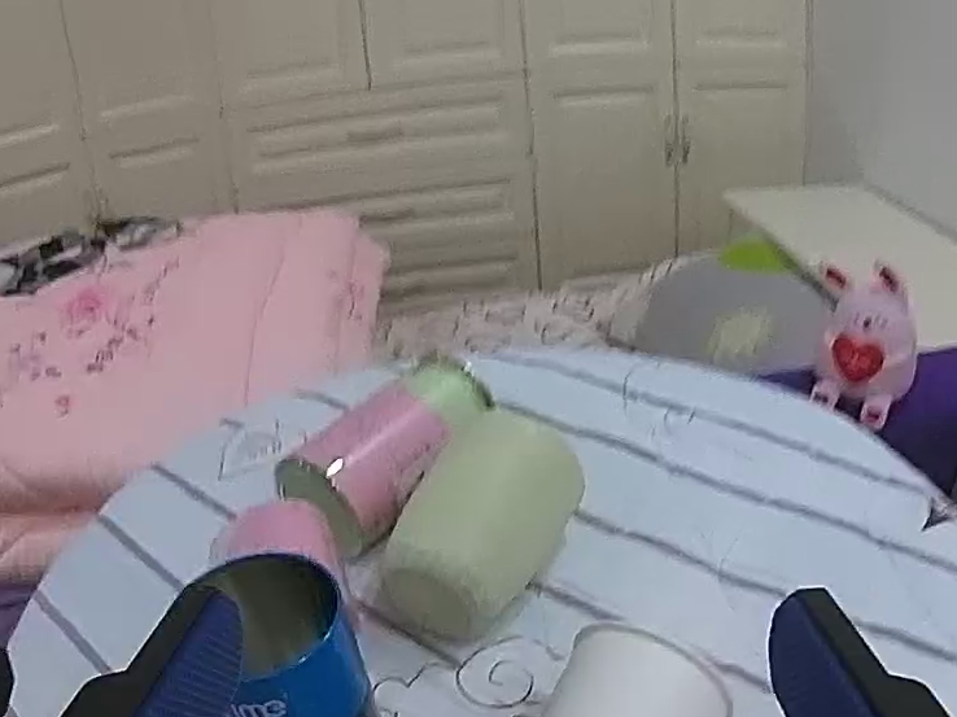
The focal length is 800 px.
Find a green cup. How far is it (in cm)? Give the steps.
Pixel: (498, 498)
Edge pixels: (415, 628), (548, 428)
Size in pixels = √((548 − 415)² + (628 − 428)²) = 240 px
Physical size ≈ 12.1 cm
Depth = focal length × physical size / size in pixels = 800 × 12.1 / 240 = 40.3 cm
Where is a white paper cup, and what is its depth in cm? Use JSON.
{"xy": [634, 709], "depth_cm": 26.6}
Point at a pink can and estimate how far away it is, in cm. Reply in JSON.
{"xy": [282, 528], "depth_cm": 37.3}
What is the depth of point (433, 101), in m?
1.952
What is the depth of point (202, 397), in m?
0.982
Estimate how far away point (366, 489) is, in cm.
41.9
